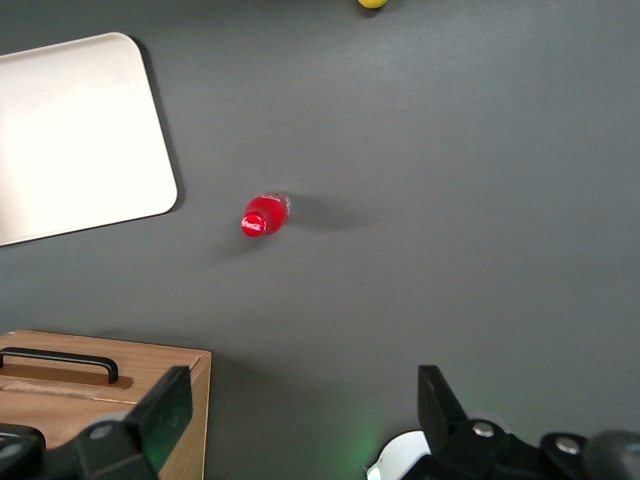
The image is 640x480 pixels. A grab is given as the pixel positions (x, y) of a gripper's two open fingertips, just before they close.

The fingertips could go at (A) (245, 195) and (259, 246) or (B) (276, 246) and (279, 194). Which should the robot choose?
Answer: A

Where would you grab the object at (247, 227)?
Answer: [[262, 193], [262, 245]]

